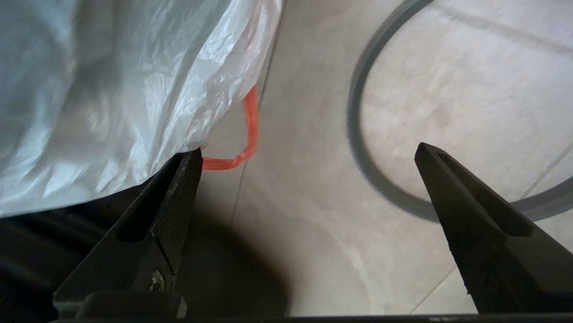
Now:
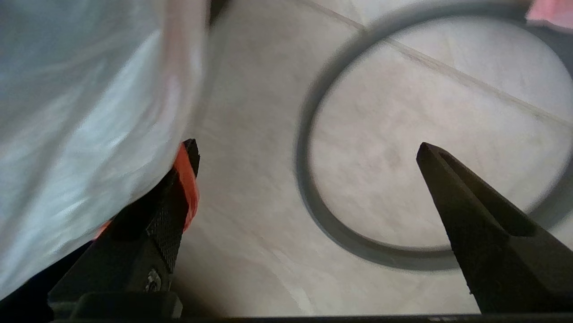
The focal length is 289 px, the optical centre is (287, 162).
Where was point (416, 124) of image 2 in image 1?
[463, 83]
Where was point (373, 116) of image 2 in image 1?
[420, 78]
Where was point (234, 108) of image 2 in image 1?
[294, 80]
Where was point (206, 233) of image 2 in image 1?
[269, 195]
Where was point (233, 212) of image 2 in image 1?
[293, 176]
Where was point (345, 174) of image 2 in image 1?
[395, 136]
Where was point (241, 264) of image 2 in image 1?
[300, 225]
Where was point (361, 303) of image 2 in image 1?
[413, 263]
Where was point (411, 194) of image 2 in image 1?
[461, 153]
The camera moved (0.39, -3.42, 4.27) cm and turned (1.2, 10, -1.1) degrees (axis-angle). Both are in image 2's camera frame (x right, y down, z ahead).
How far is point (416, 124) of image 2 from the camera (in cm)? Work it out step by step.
In image 1: (463, 83)
Lens distortion: small
Without the rotation = (463, 83) rotated by (-1.2, -10, 1.1) degrees = (400, 98)
Parallax in y = 98 − 124 = -26 px
Pixels from centre = 98 − 162 = -64 px
Depth = (focal length × move down − pixels from centre × move ahead) / parallax = (289 × (-3.42) − (-64) × 4.27) / (-26) = (-988.38 − (-273.28)) / (-26) = -715.1 / (-26) = 27.5 cm
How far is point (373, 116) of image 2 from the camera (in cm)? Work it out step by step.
In image 1: (420, 78)
Lens distortion: small
Without the rotation = (420, 78) rotated by (-1.2, -10, 1.1) degrees = (364, 91)
Parallax in y = 91 − 116 = -25 px
Pixels from centre = 91 − 162 = -71 px
Depth = (focal length × move down − pixels from centre × move ahead) / parallax = (289 × (-3.42) − (-71) × 4.27) / (-25) = (-988.38 − (-303.17)) / (-25) = -685.21 / (-25) = 27.4 cm
